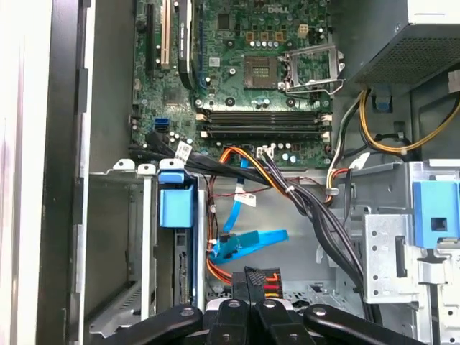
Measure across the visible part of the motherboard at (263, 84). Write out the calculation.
Actual size ≈ 24.8 cm
Endpoints: (134, 84), (340, 84)
Size in pixels = 340 - 134 = 206 px
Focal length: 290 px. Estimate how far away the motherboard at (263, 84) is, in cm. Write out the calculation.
Depth = focal length * actual size / size in pixels = 290 * 24.8 / 206 = 34.9 cm
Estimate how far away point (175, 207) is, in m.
0.20
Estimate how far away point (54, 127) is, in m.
0.19
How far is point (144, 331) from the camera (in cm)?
9.7
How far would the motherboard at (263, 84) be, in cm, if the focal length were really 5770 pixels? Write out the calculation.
Depth = focal length * actual size / size in pixels = 5770 * 24.8 / 206 = 694.6 cm
